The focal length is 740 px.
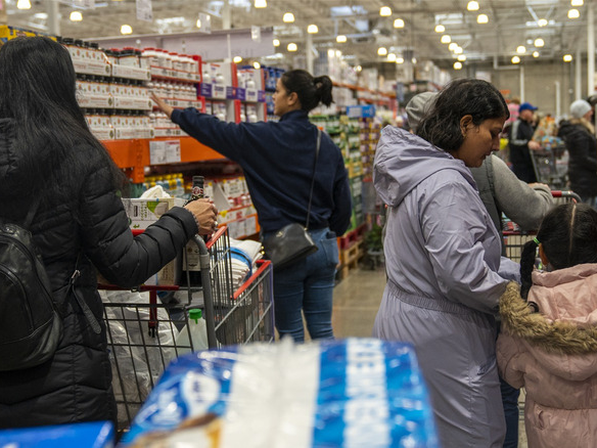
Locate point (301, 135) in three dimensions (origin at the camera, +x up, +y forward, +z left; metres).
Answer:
(0.44, 3.70, -0.01)

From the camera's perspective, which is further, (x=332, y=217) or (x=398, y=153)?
(x=332, y=217)

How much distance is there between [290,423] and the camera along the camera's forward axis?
0.81m

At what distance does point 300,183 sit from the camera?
373 cm

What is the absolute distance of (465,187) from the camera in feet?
7.26

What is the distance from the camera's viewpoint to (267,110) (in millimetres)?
7899

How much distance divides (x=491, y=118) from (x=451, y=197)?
31 centimetres

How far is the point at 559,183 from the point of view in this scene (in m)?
11.8

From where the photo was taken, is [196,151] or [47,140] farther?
[196,151]

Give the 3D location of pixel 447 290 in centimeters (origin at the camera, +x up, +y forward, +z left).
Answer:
(-20, 224, -45)

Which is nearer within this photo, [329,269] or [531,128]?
[329,269]

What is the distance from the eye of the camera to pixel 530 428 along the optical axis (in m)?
2.25

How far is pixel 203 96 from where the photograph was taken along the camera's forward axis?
5.96 metres

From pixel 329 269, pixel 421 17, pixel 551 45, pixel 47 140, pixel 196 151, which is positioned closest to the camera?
pixel 47 140

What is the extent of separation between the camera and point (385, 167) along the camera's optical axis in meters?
2.37

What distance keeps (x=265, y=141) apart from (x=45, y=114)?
1832mm

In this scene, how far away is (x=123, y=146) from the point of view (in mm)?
3817

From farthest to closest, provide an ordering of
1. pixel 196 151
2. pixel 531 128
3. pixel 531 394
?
1. pixel 531 128
2. pixel 196 151
3. pixel 531 394

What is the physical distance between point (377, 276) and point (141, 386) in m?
6.20

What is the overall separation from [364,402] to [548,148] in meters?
12.1

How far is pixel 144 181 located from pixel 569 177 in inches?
264

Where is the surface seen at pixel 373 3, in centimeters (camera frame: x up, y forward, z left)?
(592, 2000, -202)

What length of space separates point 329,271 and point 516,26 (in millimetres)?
23304
